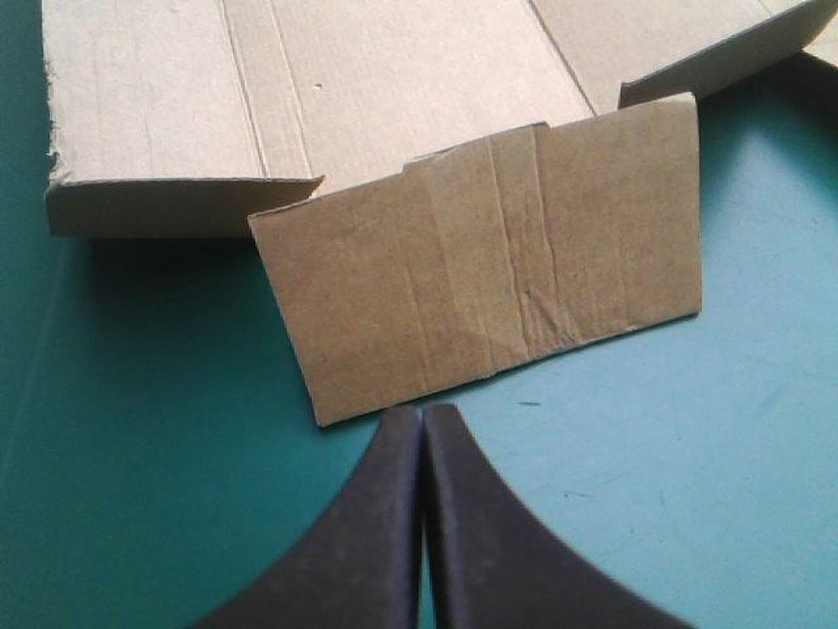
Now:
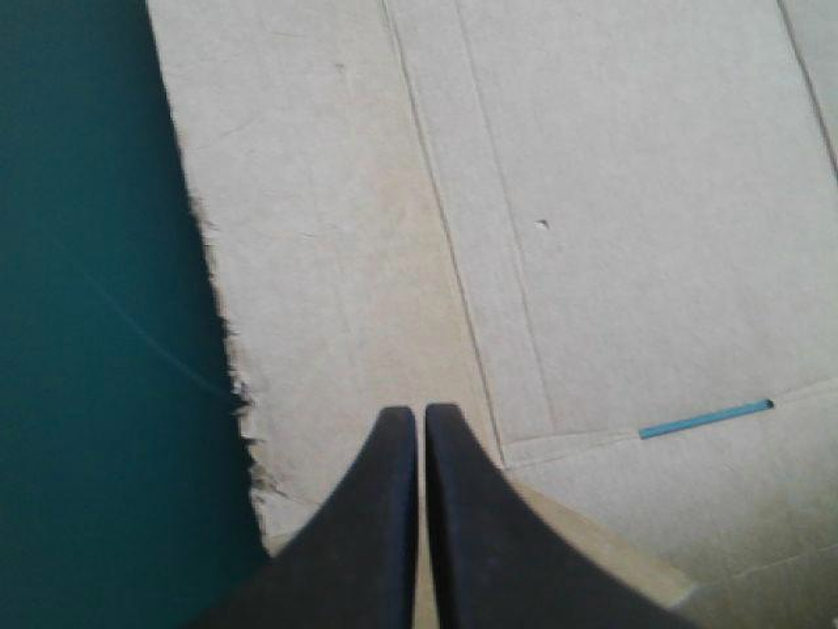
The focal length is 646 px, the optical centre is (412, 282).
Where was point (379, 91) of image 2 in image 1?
[205, 29]
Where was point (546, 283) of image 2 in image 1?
[318, 119]
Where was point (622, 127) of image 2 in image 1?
[377, 25]
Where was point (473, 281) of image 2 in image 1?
[264, 124]
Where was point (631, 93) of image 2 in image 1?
[384, 6]
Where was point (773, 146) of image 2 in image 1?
[491, 20]
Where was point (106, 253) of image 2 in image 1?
out of view
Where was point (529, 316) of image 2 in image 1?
[304, 139]
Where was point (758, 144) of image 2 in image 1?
[480, 21]
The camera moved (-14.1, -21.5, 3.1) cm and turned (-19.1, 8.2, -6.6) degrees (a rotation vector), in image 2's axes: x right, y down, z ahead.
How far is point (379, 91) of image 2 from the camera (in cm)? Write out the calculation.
Match in image 1: (205, 29)
Lens distortion: small
Corrected for the turn = (205, 29) rotated by (19.1, -8.2, 6.6) degrees = (87, -338)
Disparity in y = -338 - 91 = -429 px
Pixels from centre = -338 - 282 = -620 px
Depth = (focal length * move down - pixels from centre * move ahead) / disparity = (646 * (-21.5) - (-620) * 3.1) / (-429) = (-13889 - (-1922)) / (-429) = -11967 / (-429) = 27.9 cm
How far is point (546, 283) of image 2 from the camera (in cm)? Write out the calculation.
Match in image 1: (318, 119)
Lens distortion: small
Corrected for the turn = (318, 119) rotated by (19.1, -8.2, 6.6) degrees = (234, -171)
Disparity in y = -171 - 283 = -454 px
Pixels from centre = -171 - 282 = -453 px
Depth = (focal length * move down - pixels from centre * move ahead) / disparity = (646 * (-21.5) - (-453) * 3.1) / (-454) = (-13889 - (-1404.3)) / (-454) = -12484.7 / (-454) = 27.5 cm
